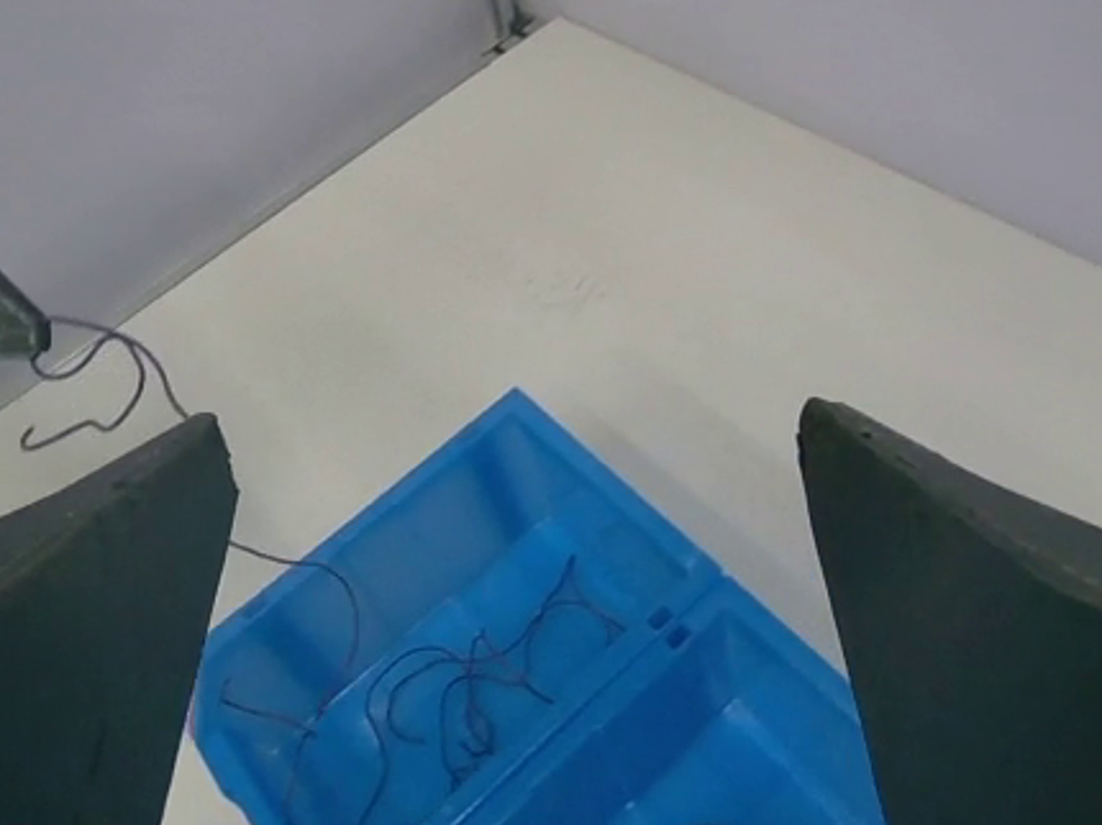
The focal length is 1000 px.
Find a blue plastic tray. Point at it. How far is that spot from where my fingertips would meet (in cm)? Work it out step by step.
Where the fingertips would meet: pixel (516, 430), depth: about 14.9 cm
Blue plastic tray: pixel (513, 531), depth: about 58.6 cm
Forward = object depth - fingertip depth = 58.6 - 14.9 = 43.7 cm
Right of the fingertips: about -0.6 cm
Down from the fingertips: about 11.1 cm
Straight-line distance = sqrt(forward^2 + right^2 + down^2) = sqrt(43.7^2 + (-0.6)^2 + 11.1^2) = 45.1 cm
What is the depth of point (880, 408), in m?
0.611
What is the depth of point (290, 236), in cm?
82.1
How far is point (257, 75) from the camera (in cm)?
85.2
